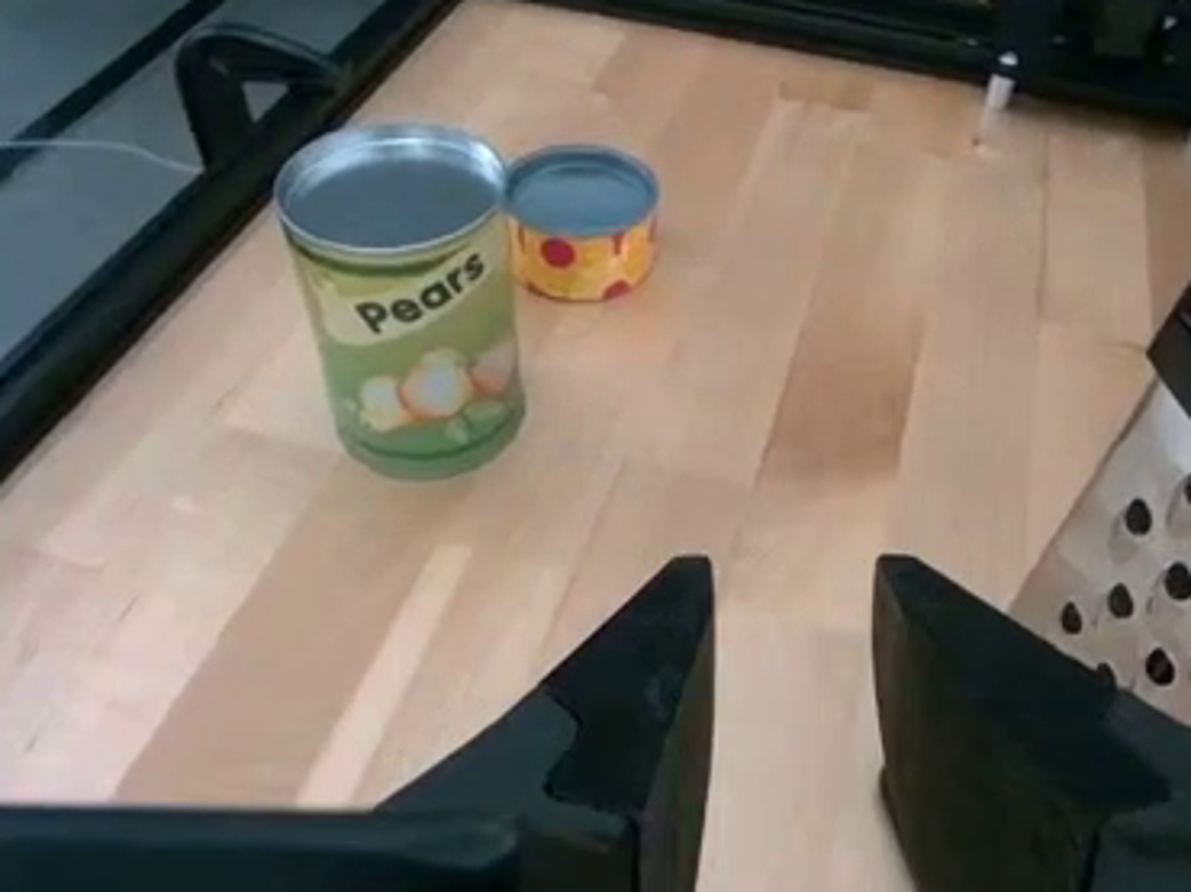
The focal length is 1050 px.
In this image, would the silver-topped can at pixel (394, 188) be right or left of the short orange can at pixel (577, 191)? left
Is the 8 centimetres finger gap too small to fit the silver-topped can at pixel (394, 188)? no
